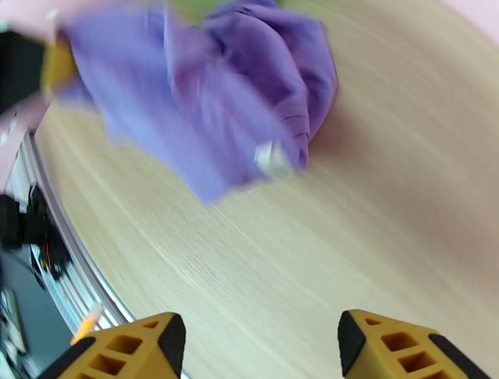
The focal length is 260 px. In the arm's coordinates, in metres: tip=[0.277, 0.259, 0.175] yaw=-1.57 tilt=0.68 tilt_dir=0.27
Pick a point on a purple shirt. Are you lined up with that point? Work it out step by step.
Purple shirt: at (212, 100)
Spot straight below the gripper: (297, 273)
Error right in the image ≈ -0.037 m
Error up in the image ≈ 0.114 m
Image right, in the arm's axes = (cos(yaw), sin(yaw)) = (cos(-1.57), sin(-1.57)) = (0.001, -1.000)
Image up, in the arm's axes = (-sin(yaw), cos(yaw)) = (1.000, 0.001)
Move = error right × image right + error up × image up = -0.037 × (0.001, -1.000) + 0.114 × (1.000, 0.001) = (0.114, 0.037) m
Target = tip + move = (0.277, 0.259) + (0.114, 0.037) = (0.391, 0.296) m
Length of the move = √(0.114² + 0.037²) = 0.120 m
Lined up (within 0.02 m)? 0.120 ≥ 0.02, so no
